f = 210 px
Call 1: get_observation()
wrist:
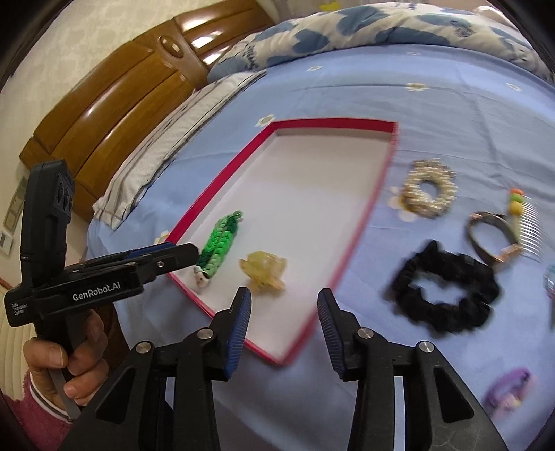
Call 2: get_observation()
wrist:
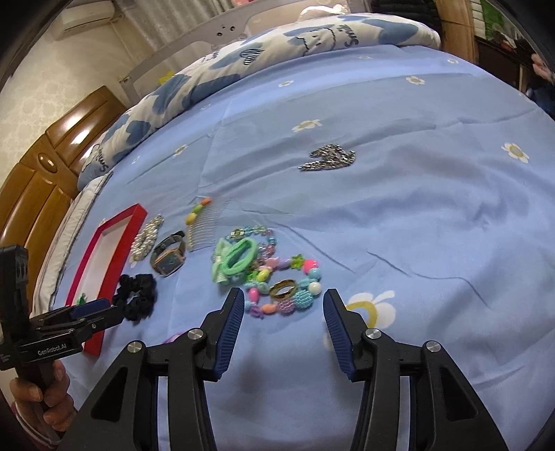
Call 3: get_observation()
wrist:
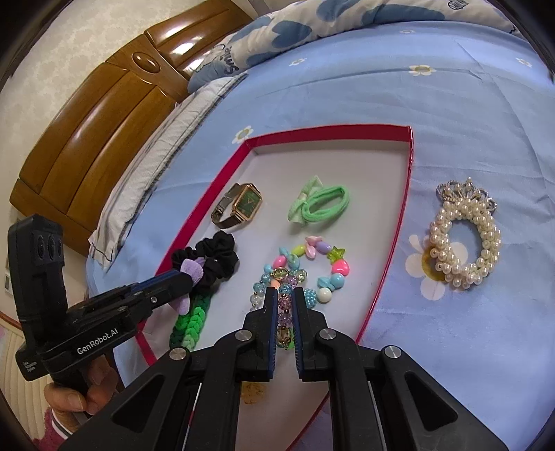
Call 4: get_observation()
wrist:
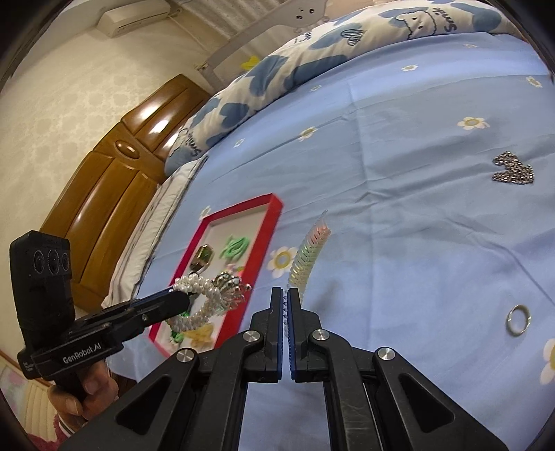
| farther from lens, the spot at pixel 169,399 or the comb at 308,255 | The comb at 308,255 |
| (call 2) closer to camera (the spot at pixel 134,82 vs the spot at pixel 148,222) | The spot at pixel 148,222 |
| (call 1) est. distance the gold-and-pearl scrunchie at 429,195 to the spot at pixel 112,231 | 66.5 cm |
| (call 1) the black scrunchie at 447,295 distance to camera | 12.4 cm |
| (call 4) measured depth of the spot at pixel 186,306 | 15.8 cm |
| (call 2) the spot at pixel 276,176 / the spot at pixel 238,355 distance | 20.7 cm |
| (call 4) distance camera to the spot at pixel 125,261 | 65.9 cm |
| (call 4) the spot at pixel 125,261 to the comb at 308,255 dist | 80.3 cm |
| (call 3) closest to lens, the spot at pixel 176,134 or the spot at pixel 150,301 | The spot at pixel 150,301 |
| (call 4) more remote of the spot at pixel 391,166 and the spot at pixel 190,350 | The spot at pixel 391,166 |
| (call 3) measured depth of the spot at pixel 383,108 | 19.9 cm |
